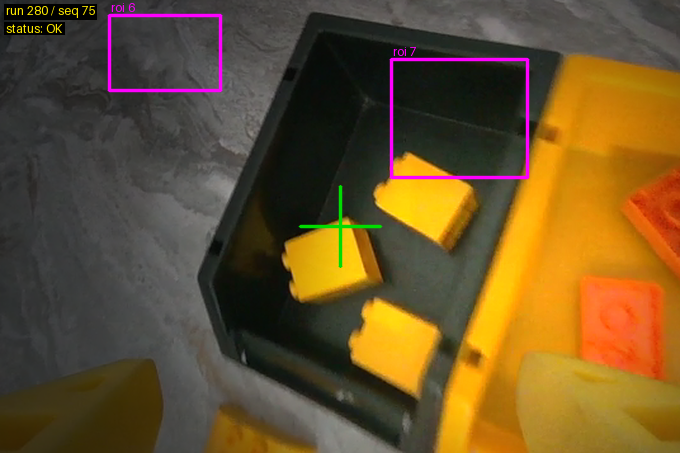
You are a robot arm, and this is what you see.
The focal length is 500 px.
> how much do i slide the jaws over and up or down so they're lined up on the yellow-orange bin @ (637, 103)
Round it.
12 centimeters to the right and 2 centimeters up, then it's aligned.
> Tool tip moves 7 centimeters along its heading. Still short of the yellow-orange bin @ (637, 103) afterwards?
yes
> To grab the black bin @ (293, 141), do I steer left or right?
It's left for the black bin @ (293, 141).
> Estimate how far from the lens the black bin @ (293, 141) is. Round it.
About 25 centimeters from the camera.
